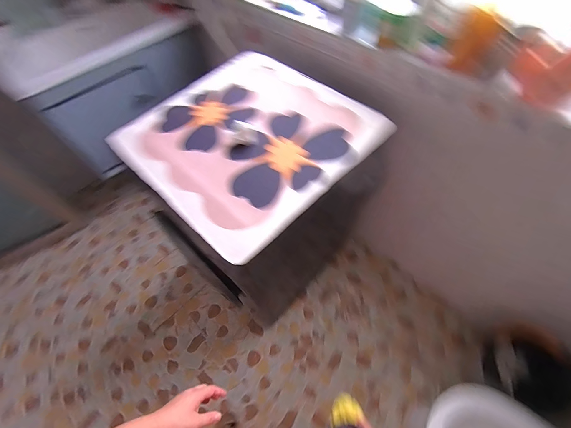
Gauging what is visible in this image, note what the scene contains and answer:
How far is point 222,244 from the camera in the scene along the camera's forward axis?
22.35 inches

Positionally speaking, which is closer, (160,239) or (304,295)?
(304,295)

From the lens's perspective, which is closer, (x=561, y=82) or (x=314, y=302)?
(x=561, y=82)

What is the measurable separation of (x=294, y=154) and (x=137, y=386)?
1253mm

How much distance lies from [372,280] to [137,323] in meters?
1.236

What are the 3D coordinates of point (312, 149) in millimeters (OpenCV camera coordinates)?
(75, -177, 724)

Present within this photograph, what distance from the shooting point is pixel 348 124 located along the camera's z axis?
2.486 feet

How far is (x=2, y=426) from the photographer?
1100mm

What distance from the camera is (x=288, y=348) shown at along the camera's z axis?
1239mm

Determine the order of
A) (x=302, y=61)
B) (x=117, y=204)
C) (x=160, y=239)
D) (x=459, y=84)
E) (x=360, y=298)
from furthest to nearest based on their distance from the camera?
(x=117, y=204) → (x=160, y=239) → (x=360, y=298) → (x=302, y=61) → (x=459, y=84)

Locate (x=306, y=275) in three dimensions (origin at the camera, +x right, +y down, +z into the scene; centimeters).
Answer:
(10.0, 30.1, 127.5)

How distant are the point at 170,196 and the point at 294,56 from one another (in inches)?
29.74

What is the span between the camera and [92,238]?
1.633 meters

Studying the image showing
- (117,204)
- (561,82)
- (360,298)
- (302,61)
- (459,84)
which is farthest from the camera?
(117,204)

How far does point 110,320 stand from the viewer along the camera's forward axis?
1.371m

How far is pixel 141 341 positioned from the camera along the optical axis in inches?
50.96

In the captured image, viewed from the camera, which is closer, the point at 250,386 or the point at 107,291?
the point at 250,386

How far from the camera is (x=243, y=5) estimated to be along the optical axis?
1034 mm

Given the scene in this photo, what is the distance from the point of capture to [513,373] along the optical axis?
107.2 cm

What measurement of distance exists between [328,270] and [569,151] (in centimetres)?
99.2

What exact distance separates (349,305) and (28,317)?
168.9cm

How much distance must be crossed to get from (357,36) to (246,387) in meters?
1.422

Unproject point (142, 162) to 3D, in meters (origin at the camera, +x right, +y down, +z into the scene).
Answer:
(-0.387, -0.140, 0.713)
